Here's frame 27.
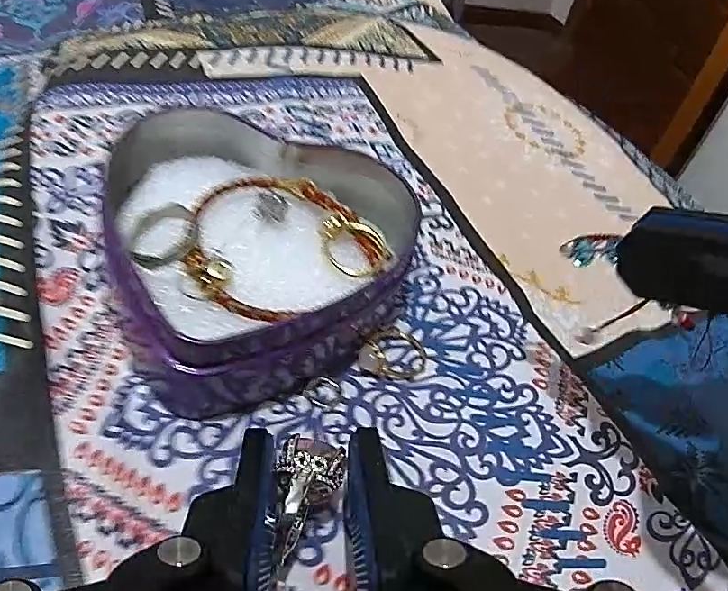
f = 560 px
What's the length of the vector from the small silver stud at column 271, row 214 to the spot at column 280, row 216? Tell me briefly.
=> Roughly 0.003 m.
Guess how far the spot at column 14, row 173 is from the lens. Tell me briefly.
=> I'd estimate 0.181 m.
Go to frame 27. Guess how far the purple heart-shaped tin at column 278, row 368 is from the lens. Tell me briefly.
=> It's about 0.137 m away.
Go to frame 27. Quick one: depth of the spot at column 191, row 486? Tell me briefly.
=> I'd estimate 0.129 m.
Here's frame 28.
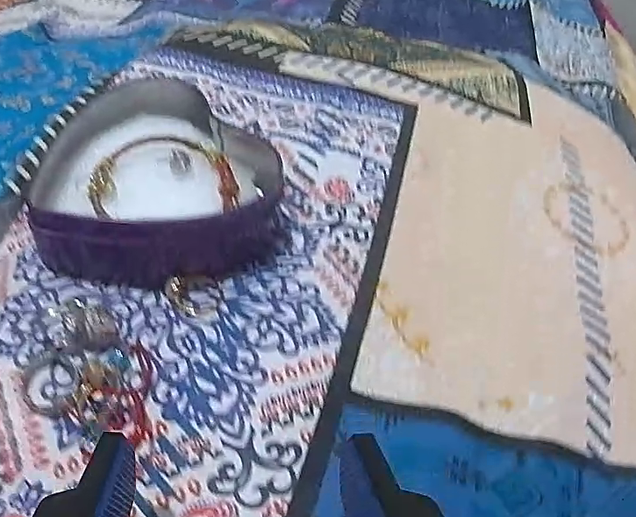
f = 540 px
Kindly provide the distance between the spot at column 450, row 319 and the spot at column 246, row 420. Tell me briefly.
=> Roughly 0.094 m in a straight line.
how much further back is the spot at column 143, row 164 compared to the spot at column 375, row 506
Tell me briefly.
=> It's 0.126 m farther away.
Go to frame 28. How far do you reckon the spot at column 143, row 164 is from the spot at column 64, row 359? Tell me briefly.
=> They're about 0.089 m apart.
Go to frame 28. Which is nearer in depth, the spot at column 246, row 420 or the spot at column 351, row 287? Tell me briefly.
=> The spot at column 246, row 420 is closer.
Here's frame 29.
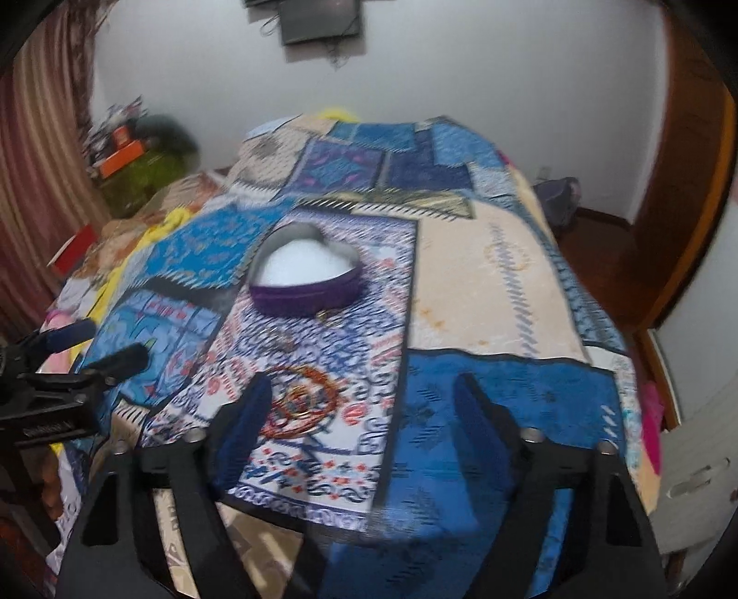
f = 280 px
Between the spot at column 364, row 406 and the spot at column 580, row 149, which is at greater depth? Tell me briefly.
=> The spot at column 580, row 149 is further.
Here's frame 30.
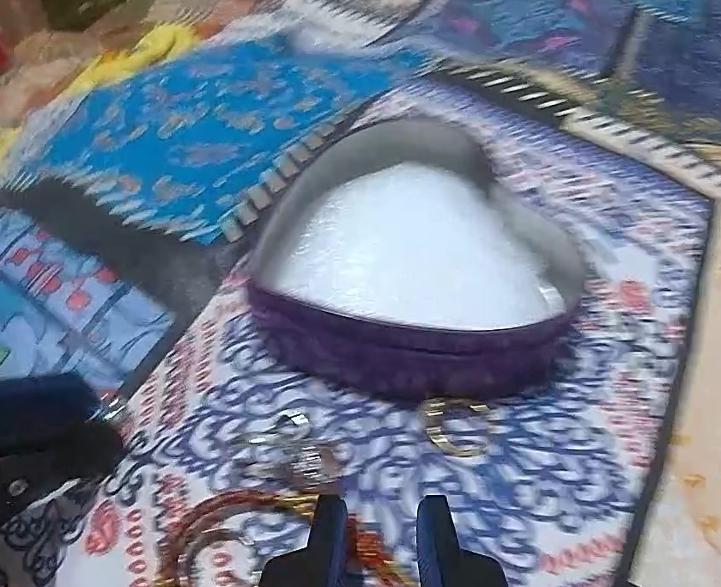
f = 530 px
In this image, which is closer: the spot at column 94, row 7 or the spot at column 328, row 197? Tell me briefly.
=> The spot at column 328, row 197.
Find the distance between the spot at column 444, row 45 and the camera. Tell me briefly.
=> Somewhere near 0.399 m.
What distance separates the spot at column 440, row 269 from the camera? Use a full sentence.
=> The camera is 0.162 m from the spot at column 440, row 269.
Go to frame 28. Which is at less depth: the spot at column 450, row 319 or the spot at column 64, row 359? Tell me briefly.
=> The spot at column 64, row 359 is nearer.
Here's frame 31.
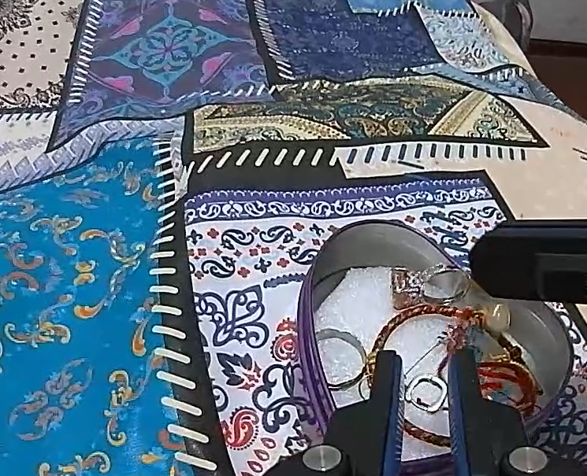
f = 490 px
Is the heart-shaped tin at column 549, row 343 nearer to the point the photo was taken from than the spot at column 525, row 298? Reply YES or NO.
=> NO
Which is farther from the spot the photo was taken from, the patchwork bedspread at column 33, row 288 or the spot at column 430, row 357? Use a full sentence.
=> The patchwork bedspread at column 33, row 288 is the more distant one.
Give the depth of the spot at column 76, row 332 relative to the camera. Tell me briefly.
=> About 0.196 m from the camera.
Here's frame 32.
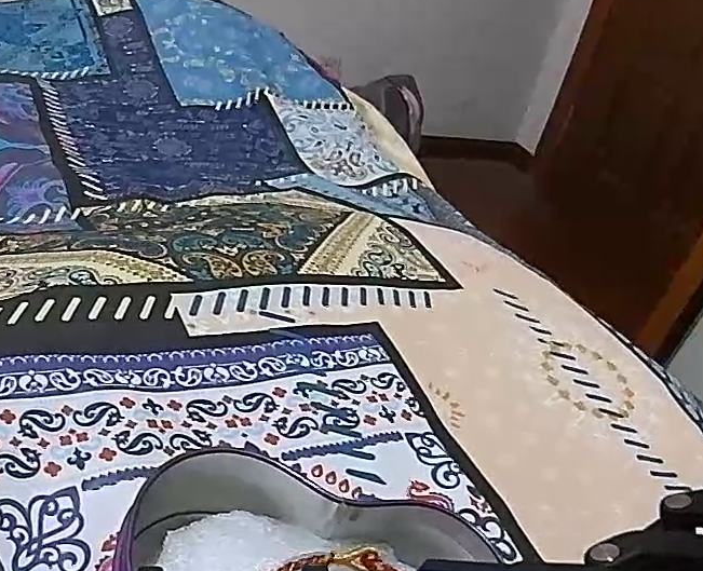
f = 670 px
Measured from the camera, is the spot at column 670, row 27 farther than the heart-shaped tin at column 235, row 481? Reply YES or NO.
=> YES
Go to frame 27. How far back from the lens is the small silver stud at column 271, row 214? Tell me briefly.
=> About 0.170 m from the camera.
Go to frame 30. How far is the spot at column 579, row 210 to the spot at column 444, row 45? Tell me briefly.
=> They're about 0.254 m apart.
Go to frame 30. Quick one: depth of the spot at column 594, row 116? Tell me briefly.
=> Close to 0.253 m.
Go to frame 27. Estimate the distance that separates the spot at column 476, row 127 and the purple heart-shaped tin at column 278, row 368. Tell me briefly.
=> The distance is about 0.207 m.
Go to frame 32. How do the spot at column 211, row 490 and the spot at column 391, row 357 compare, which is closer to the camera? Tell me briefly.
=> The spot at column 211, row 490 is the nearer one.
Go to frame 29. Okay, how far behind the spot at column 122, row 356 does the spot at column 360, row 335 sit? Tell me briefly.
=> Estimated 0.093 m.
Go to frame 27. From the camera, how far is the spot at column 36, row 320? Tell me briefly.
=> About 0.152 m from the camera.
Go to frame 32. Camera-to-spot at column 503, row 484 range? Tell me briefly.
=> The spot at column 503, row 484 sits about 0.237 m away.
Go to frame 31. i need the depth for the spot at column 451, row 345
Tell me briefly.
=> I'd estimate 0.162 m.
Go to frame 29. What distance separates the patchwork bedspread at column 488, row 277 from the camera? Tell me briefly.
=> Roughly 0.266 m.
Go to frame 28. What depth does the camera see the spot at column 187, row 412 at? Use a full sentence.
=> The camera is 0.163 m from the spot at column 187, row 412.
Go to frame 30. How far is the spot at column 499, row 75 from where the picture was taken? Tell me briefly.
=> About 0.271 m from the camera.
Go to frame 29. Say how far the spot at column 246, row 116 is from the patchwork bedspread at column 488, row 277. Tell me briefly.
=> Somewhere around 1.642 m.
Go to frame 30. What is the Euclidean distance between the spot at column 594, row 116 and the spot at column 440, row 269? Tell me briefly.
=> They're about 0.161 m apart.
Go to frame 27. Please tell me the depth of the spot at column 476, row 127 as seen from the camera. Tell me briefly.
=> 0.292 m, roughly.
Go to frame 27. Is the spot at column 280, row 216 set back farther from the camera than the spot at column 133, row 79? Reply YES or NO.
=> NO
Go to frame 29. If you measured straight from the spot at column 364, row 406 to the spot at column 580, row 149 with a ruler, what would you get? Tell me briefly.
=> Straight line: 1.876 m.
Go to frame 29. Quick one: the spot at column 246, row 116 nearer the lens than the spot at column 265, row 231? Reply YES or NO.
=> NO
